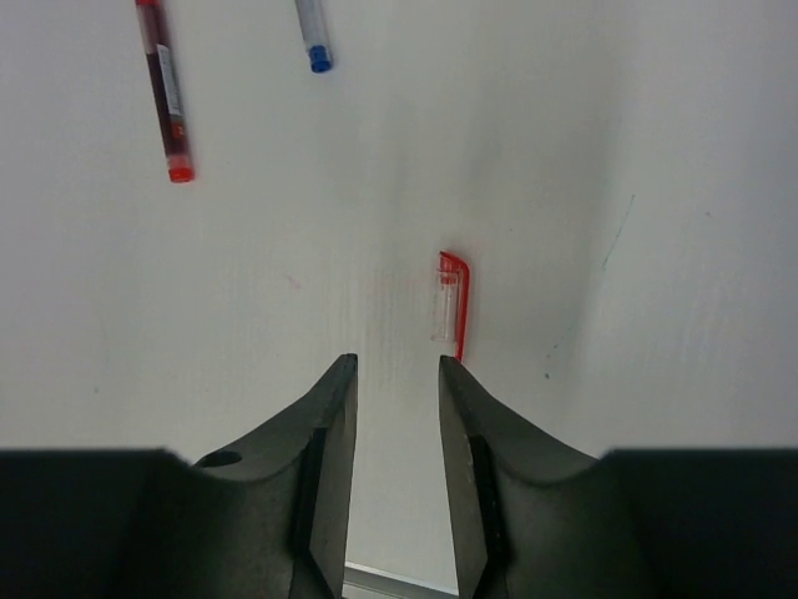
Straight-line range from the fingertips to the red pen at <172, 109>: 16.1 centimeters.
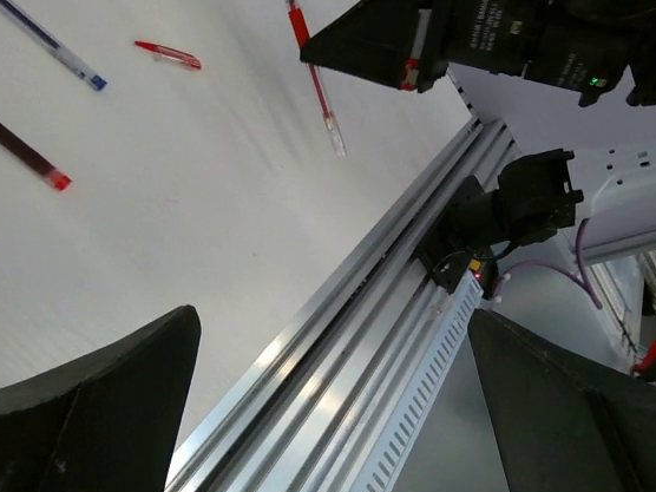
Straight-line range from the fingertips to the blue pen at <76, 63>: 28.2 centimeters.
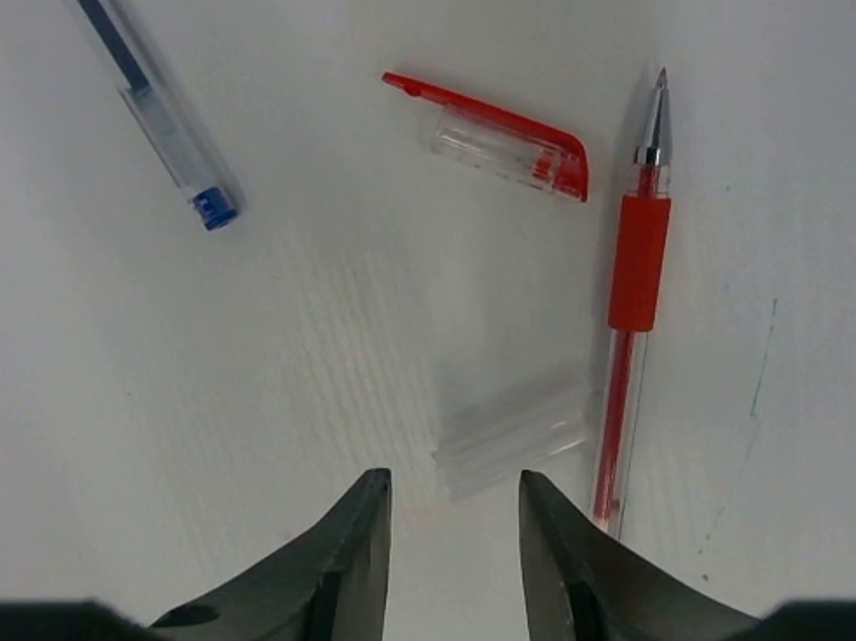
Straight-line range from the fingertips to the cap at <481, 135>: 7.9 centimeters.
